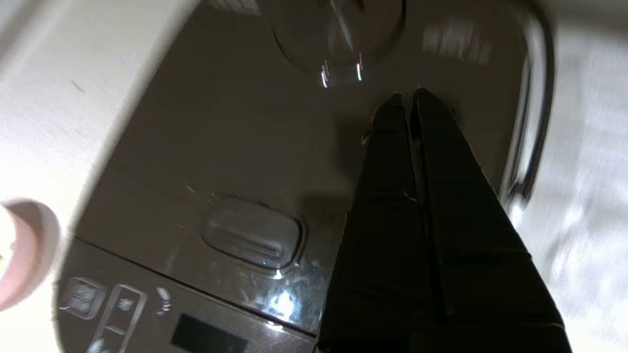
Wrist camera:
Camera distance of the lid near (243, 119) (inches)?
Estimated at 10.8 inches.
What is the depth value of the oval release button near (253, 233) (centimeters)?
I'd say 24.6 centimeters.
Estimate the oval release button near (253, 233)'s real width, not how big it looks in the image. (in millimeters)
Something like 31 millimeters.
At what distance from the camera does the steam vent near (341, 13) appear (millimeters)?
Maybe 287 millimeters.
